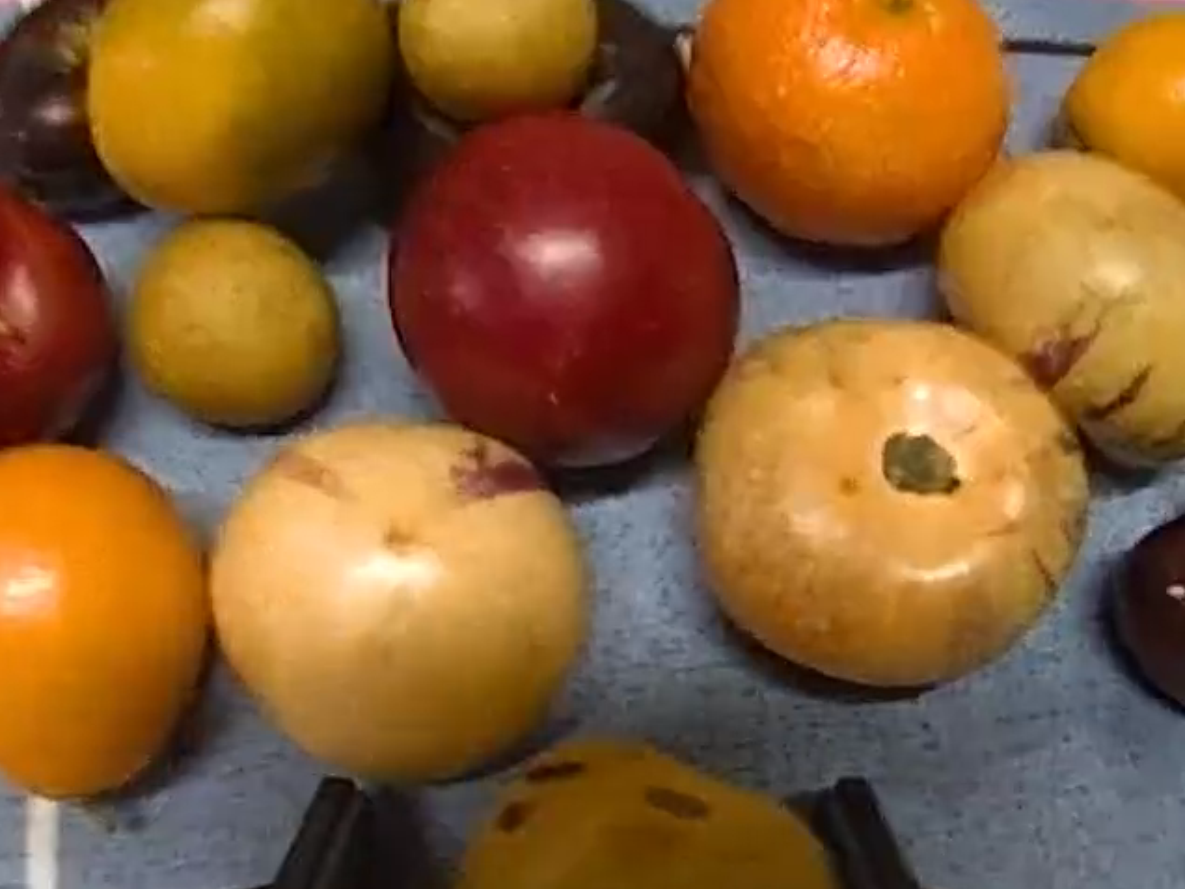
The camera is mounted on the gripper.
Which edge of the photo, left or right, is the small orange at (62, 612) farther from?
=> Right.
Suppose the small orange at (62, 612) got nudged directly away from the red fruit at (559, 274). Would it move to the right or left in the image?
=> Left.
